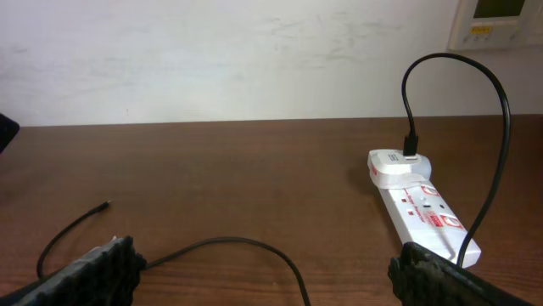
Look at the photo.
the surface at (451, 245) camera range (centimetres)	27.0
closer to viewer the surface at (304, 279) vs the surface at (100, 225)	surface at (304, 279)
true distance the surface at (87, 73) to the surface at (450, 51) (centimetres)	75.6
camera-to-surface at (450, 51) distance (centimetres)	54.2
nearer of the surface at (323, 65) and the surface at (370, 230)	surface at (370, 230)
the surface at (87, 73) z distance from camera (centimetres)	59.3
direct distance the surface at (323, 65)–the surface at (370, 230) (centimetres)	36.4
